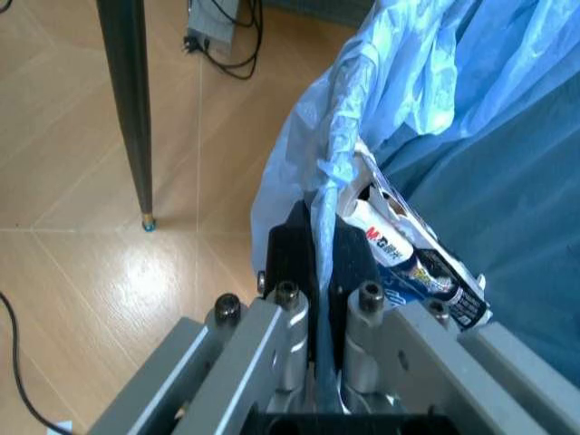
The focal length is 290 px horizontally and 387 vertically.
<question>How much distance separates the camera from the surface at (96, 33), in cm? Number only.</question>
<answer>83.3</answer>
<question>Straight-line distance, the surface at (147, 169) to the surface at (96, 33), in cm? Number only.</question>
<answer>52.3</answer>
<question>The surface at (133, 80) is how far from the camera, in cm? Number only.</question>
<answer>37.1</answer>
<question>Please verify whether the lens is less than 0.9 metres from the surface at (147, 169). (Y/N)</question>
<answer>Y</answer>
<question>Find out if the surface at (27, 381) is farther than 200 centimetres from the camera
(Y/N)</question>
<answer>N</answer>
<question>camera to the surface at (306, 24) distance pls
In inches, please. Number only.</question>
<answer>41.1</answer>
